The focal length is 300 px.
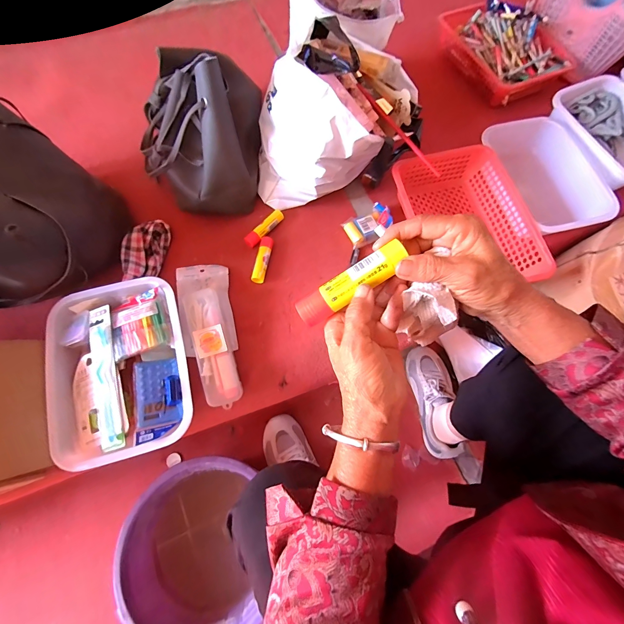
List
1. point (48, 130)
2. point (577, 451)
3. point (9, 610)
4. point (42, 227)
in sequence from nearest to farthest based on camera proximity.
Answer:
point (577, 451) → point (42, 227) → point (9, 610) → point (48, 130)

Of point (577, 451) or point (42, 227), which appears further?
point (42, 227)

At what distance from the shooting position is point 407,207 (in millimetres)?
615

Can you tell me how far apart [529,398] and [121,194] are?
846 mm

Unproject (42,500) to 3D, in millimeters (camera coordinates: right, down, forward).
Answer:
(-564, 396, 628)

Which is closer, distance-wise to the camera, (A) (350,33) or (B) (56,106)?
(A) (350,33)

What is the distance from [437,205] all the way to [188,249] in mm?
571

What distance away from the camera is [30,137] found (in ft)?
1.745

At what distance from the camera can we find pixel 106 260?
0.607m

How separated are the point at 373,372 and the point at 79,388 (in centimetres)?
52.9

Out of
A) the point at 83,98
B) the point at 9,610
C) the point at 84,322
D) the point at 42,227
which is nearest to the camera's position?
the point at 42,227

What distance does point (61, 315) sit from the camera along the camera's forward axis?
527 millimetres

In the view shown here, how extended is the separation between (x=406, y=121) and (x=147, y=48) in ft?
2.923

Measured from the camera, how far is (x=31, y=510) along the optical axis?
2.066 ft

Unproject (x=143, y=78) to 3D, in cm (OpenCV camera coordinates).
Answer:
(-51.0, -70.5, 90.7)

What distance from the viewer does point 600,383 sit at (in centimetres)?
25.3

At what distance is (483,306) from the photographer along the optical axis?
0.799 feet

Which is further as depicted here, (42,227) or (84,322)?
(84,322)

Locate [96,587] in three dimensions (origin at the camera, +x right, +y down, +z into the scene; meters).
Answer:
(-0.433, 0.554, 0.603)

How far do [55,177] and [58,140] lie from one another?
1.105 feet

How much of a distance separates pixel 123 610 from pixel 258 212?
0.767m

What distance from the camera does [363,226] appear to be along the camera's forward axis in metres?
0.655

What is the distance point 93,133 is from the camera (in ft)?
2.562
